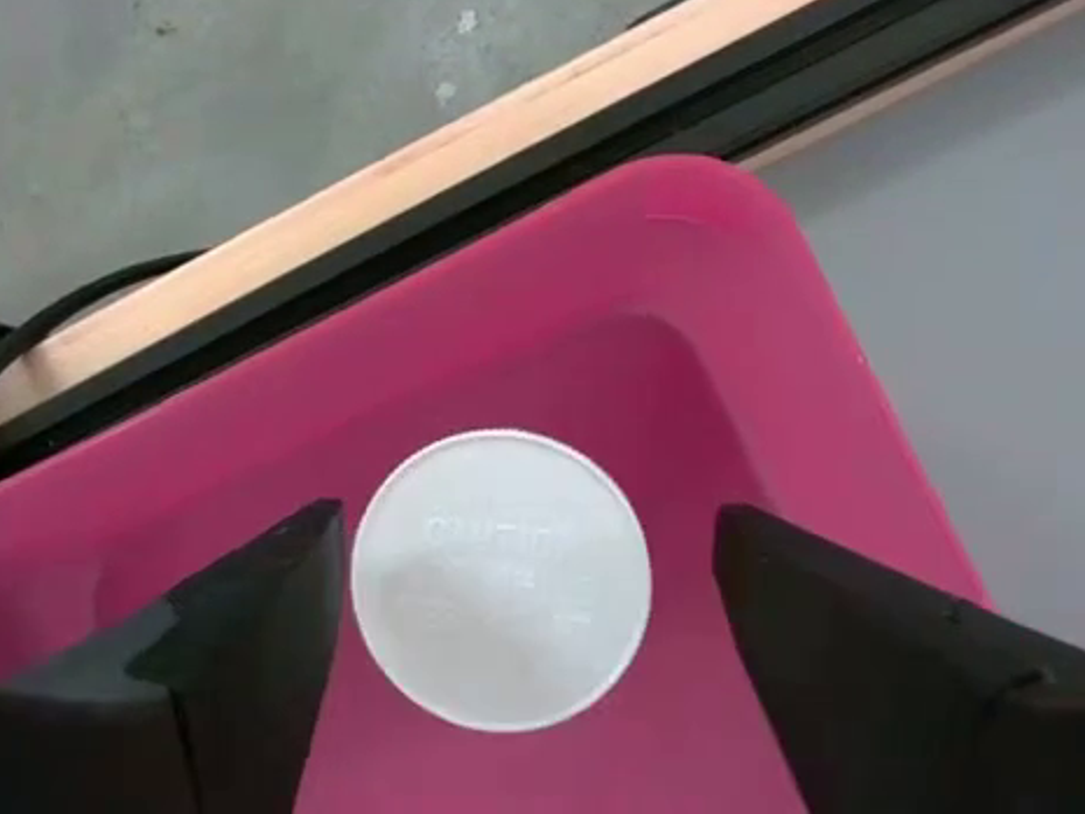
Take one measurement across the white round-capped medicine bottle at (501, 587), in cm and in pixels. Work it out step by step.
Real size ≈ 4.4 cm
Endpoints: (501, 430), (501, 731)
Size in pixels = 731 - 430 = 301 px
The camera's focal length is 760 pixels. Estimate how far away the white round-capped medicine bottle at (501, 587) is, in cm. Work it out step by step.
Depth = focal length · real size / size in pixels = 760 · 4.4 / 301 = 11.1 cm
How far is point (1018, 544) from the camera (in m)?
0.16
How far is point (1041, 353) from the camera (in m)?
0.16
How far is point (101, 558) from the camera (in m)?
0.20
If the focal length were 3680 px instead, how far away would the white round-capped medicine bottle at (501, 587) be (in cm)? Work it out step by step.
Depth = focal length · real size / size in pixels = 3680 · 4.4 / 301 = 53.8 cm
